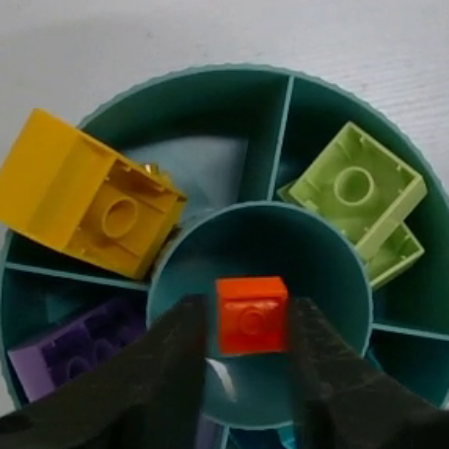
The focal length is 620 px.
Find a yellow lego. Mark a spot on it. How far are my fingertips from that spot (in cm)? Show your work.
Where the fingertips would meet: pixel (242, 309), depth: about 14.9 cm
Yellow lego: pixel (65, 190), depth: about 16.5 cm
Ahead = object depth - fingertip depth = 16.5 - 14.9 = 1.6 cm
Right of the fingertips: about -4.8 cm
Down from the fingertips: about -3.0 cm
Straight-line distance = sqrt(ahead^2 + right^2 + down^2) = sqrt(1.6^2 + (-4.8)^2 + (-3.0)^2) = 5.9 cm
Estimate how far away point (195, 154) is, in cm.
27.3
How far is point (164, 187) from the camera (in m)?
0.188
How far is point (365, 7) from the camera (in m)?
0.295
